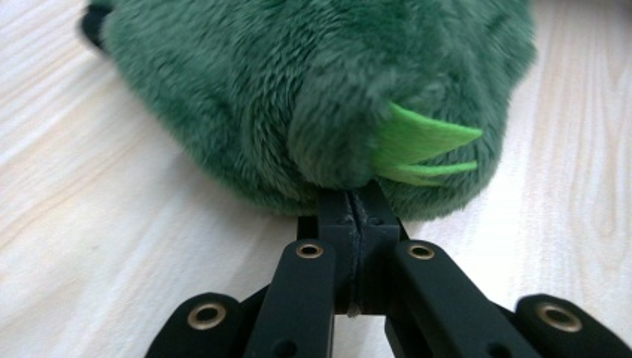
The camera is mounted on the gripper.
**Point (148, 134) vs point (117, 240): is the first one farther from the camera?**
yes

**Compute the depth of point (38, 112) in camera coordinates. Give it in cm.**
13.2 cm

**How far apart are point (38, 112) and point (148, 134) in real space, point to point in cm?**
4.6 cm

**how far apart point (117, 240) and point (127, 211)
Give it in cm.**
1.1 cm

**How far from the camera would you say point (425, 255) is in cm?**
7.1 cm

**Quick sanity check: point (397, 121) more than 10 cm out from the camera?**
no

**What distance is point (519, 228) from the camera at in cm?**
13.0 cm

